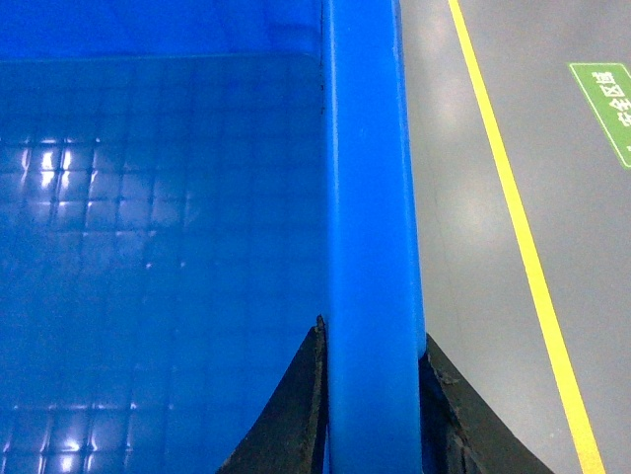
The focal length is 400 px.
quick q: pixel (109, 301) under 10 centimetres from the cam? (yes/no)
no
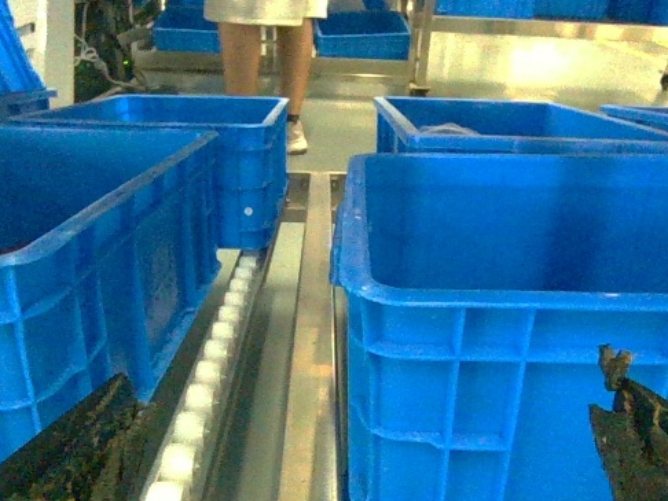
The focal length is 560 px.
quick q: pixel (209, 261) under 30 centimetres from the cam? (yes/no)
no
